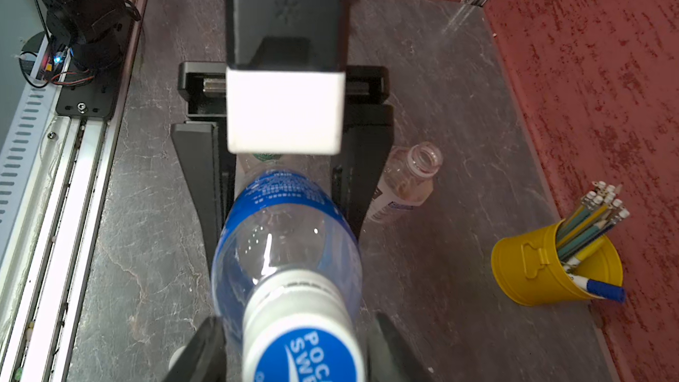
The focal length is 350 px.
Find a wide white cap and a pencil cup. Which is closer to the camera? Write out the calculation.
Wide white cap: pixel (303, 371), depth ≈ 7.6 cm
Pencil cup: pixel (529, 273), depth ≈ 45.5 cm
Depths: 7.6 < 45.5
Answer: wide white cap
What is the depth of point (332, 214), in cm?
12.9
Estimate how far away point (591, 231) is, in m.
0.402
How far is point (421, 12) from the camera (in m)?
0.744
